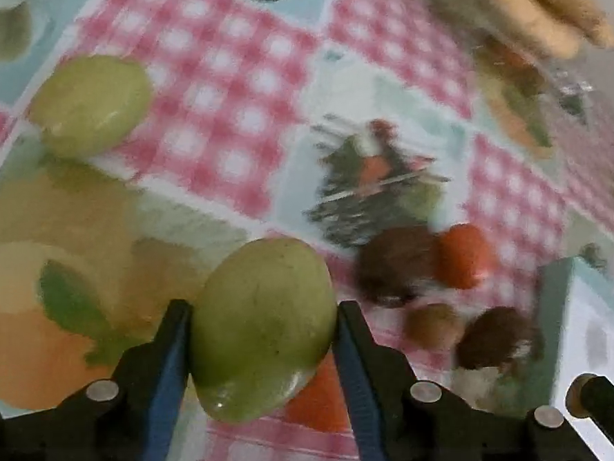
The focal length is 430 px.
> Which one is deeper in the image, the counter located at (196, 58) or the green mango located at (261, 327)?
Probably the counter.
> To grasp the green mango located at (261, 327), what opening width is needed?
I'd put it at 3.8 cm.
